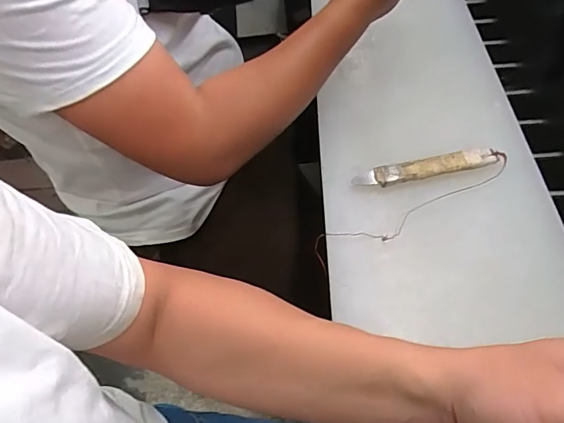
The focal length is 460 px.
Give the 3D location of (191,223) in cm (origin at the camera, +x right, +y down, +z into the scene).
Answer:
(-12.4, 1.7, 65.3)

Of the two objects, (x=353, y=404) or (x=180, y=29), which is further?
(x=180, y=29)

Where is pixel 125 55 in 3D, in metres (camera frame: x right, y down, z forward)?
(-0.134, -0.136, 0.407)

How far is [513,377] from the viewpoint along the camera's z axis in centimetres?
23.1

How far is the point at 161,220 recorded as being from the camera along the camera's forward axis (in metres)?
0.654

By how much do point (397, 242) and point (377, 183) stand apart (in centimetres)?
7.6

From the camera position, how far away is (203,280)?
376 mm

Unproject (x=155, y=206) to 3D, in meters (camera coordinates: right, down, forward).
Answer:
(-0.173, -0.008, 0.652)

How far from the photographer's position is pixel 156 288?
1.163ft

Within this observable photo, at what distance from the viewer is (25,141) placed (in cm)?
58.0

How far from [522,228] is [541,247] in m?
0.027

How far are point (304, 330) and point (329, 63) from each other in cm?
31.7

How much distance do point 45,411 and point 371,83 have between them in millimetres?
523

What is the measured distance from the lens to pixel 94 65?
40.1cm

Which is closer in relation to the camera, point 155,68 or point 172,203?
point 155,68

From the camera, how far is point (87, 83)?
15.95 inches

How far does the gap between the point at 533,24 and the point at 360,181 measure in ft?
1.699

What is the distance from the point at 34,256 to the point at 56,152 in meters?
0.357

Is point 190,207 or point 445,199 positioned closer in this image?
point 445,199

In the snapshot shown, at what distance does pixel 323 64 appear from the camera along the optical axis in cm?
49.6

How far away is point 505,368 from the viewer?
0.239m

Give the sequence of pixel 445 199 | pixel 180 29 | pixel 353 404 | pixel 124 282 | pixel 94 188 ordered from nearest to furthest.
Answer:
pixel 353 404, pixel 124 282, pixel 445 199, pixel 180 29, pixel 94 188

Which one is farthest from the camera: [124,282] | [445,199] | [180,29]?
[180,29]
